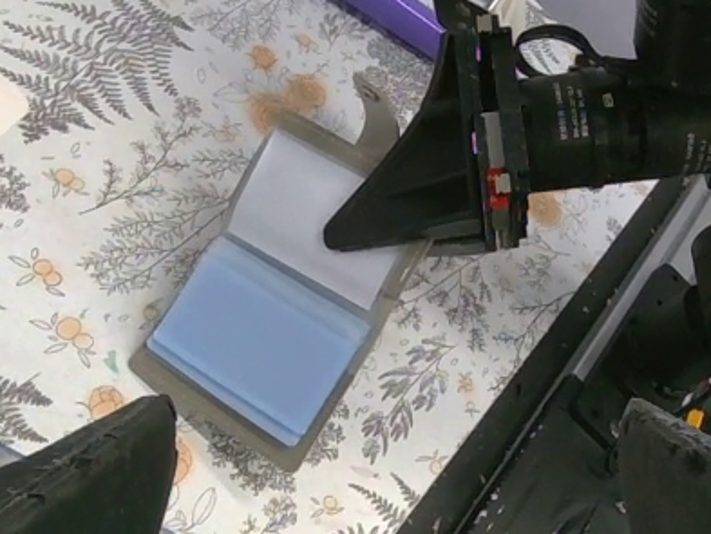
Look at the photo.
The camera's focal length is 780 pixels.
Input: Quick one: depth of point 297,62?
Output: Roughly 58.0 cm.
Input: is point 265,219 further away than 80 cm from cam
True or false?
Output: False.
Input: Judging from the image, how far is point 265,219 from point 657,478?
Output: Roughly 29.6 cm.
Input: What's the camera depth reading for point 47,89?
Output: Roughly 47.1 cm.
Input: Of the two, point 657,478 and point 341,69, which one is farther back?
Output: Point 341,69.
